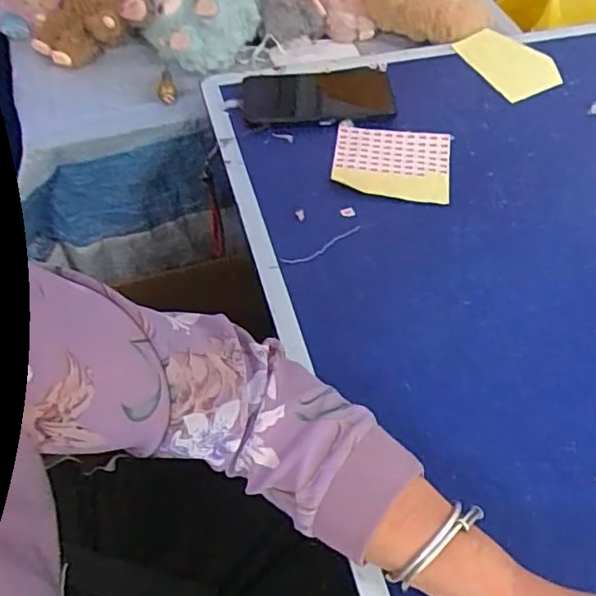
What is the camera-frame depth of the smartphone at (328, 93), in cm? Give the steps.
Opposite edges: (241, 103), (393, 92)
Actual span parallel to the image plane ≈ 16.5 cm
Apparent span = √((393 - 241)² + (103 - 92)²) = 152 px
Focal length ≈ 600 px
Distance from the camera = focal length × actual span / apparent span = 600 × 16.5 / 152 = 65.1 cm
